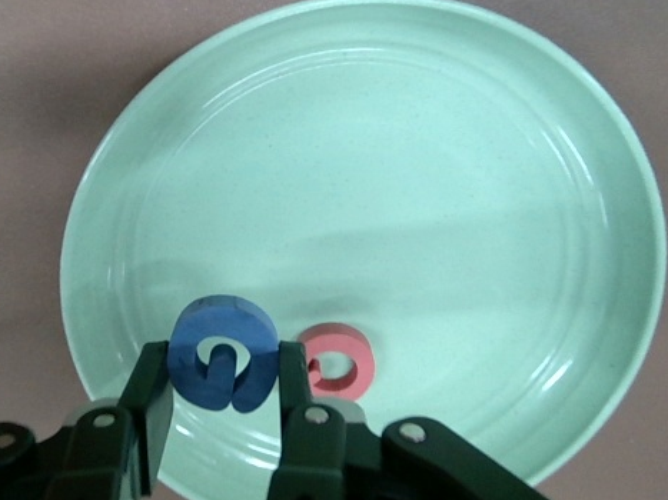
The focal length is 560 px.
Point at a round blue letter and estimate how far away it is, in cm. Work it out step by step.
Location: (223, 356)
Endpoints: (218, 410), (228, 296)
Size in pixels = sqrt((228 - 218)^2 + (410 - 296)^2) = 114 px
True size: about 3.0 cm
Depth = focal length * true size / size in pixels = 560 * 3.0 / 114 = 14.7 cm
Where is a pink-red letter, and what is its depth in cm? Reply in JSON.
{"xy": [339, 359], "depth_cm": 20.7}
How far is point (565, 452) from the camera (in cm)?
19.5
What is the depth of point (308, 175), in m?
0.19
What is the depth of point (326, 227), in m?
0.20
